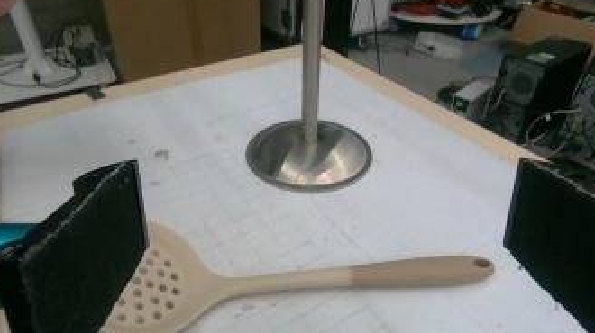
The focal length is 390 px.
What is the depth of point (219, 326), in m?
0.29
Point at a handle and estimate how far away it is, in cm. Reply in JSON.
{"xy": [435, 270], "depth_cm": 30.7}
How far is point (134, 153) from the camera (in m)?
0.47
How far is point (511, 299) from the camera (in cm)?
30.1
